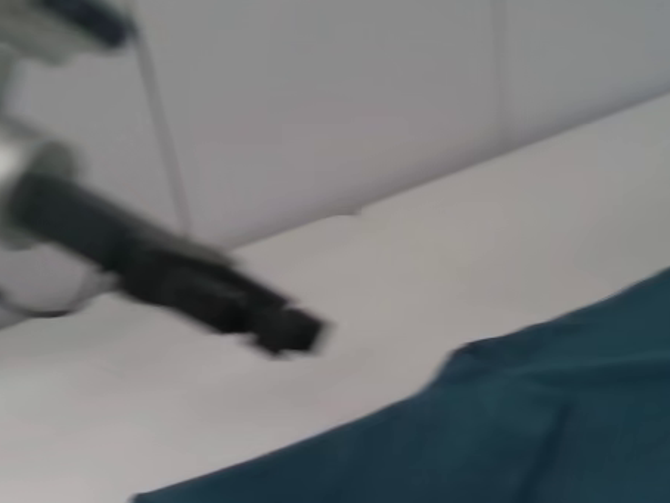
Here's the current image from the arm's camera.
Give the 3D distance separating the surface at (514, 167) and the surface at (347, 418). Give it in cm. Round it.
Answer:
46 cm
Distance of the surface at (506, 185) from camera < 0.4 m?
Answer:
nope
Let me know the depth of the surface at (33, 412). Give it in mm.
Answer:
678 mm
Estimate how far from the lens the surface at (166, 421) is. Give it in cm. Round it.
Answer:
63 cm
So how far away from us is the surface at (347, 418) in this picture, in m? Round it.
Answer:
0.59 m
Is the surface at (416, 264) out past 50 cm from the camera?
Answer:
yep
